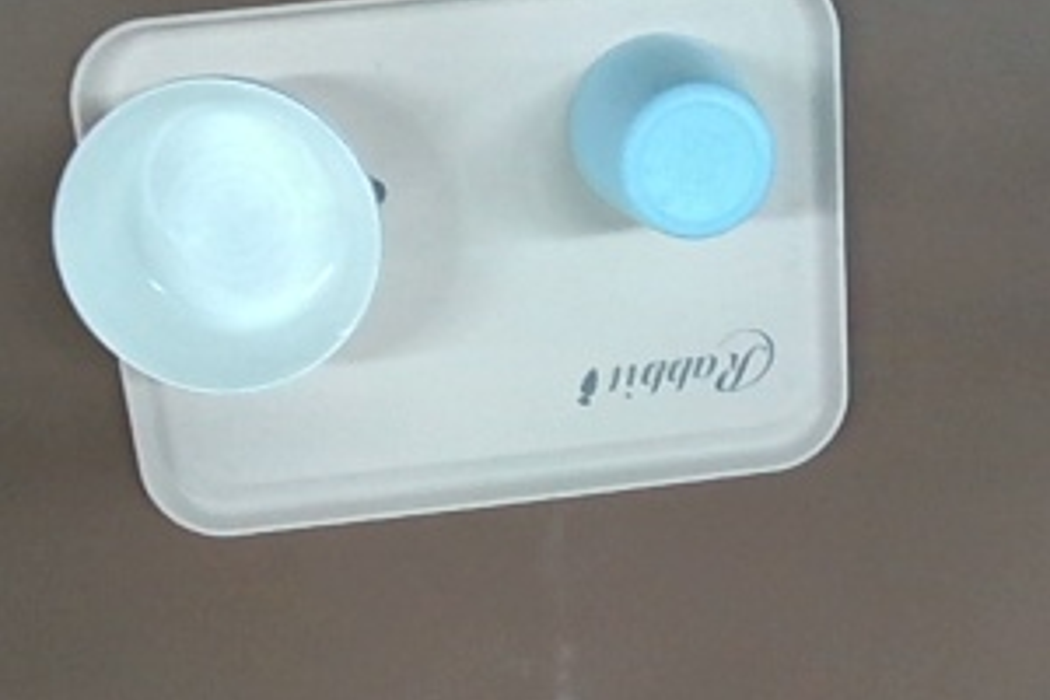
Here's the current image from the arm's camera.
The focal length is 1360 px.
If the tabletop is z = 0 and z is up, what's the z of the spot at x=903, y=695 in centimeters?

0.0cm

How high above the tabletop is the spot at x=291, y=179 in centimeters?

2.1cm

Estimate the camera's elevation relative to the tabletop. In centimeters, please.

55.3cm

